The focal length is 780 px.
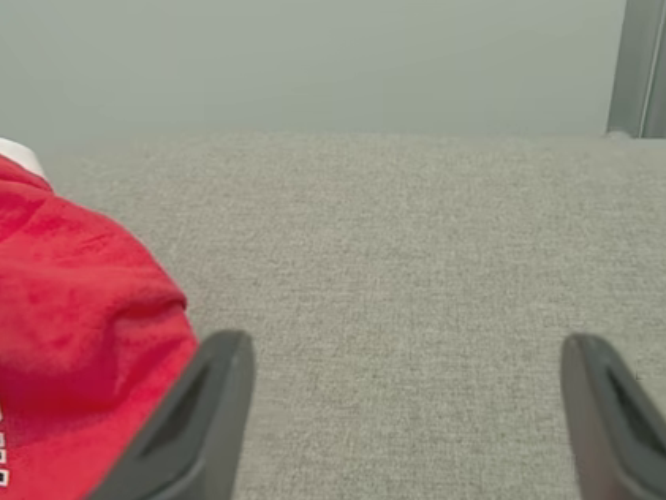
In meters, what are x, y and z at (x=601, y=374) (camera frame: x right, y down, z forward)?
(0.033, 0.015, 0.091)

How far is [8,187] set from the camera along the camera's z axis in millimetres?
256

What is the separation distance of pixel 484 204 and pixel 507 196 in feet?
0.050

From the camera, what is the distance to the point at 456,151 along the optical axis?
0.420 m

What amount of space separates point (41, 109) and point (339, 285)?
0.612 metres

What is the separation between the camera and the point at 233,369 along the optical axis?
0.095 metres

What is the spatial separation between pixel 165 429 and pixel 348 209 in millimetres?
276

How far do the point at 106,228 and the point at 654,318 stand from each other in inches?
7.59

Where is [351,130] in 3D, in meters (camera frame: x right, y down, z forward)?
(0.022, -0.118, 0.769)

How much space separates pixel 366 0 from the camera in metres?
0.704

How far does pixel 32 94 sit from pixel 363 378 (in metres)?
0.663

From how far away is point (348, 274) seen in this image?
0.309 meters

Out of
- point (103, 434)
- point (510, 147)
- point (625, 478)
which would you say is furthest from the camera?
point (510, 147)

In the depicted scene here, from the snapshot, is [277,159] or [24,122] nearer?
[277,159]

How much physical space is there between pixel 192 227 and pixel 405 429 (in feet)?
0.528

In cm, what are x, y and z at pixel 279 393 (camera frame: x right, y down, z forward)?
(-1.7, 4.7, 25.5)

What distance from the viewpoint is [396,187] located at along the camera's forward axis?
374 millimetres

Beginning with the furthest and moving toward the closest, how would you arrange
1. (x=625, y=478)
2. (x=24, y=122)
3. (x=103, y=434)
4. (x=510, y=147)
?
(x=24, y=122) → (x=510, y=147) → (x=103, y=434) → (x=625, y=478)

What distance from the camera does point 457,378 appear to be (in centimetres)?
25.2

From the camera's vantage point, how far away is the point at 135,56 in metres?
0.767

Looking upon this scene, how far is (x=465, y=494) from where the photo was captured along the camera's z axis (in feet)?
0.700

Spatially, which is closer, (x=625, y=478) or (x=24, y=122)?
(x=625, y=478)

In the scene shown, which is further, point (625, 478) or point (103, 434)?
point (103, 434)
